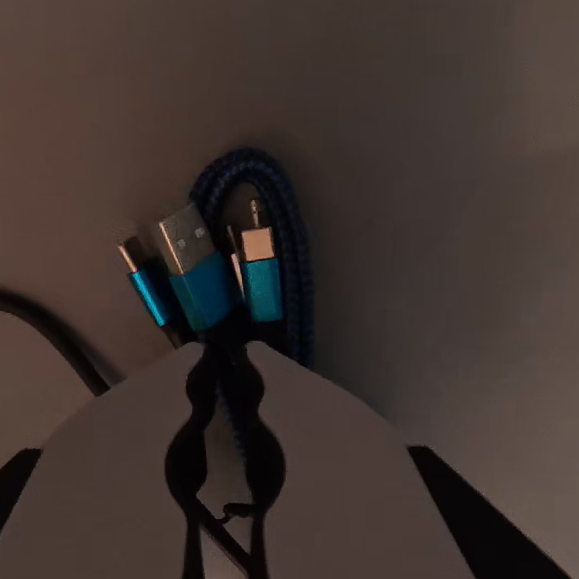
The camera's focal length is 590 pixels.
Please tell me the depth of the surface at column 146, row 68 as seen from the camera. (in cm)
About 14.8cm

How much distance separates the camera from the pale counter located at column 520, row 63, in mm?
About 152mm

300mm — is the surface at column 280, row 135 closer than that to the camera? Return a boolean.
True

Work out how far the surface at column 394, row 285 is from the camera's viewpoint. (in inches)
About 6.1in

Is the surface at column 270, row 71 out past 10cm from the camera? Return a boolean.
True

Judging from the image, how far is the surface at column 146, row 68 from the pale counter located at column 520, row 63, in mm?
About 87mm

